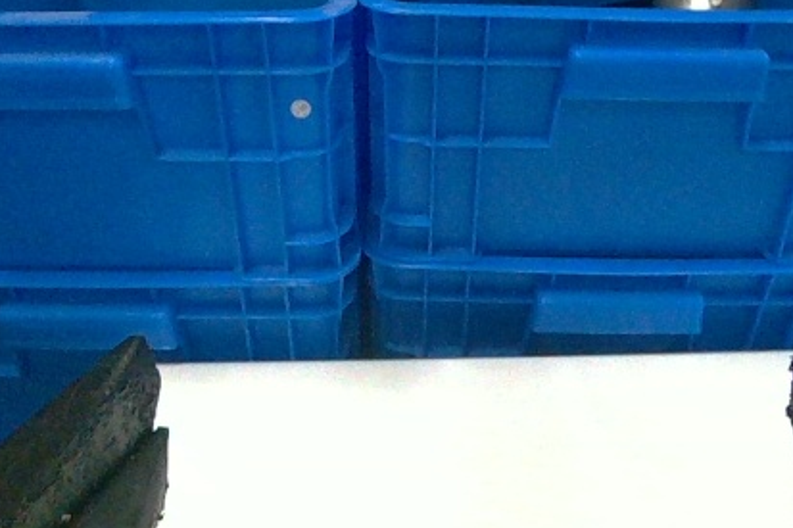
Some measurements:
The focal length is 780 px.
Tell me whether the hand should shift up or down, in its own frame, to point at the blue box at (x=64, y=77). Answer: Down.
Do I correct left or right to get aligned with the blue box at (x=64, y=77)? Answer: Left.
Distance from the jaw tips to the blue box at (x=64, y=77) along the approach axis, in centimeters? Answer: Approx. 27.3cm.
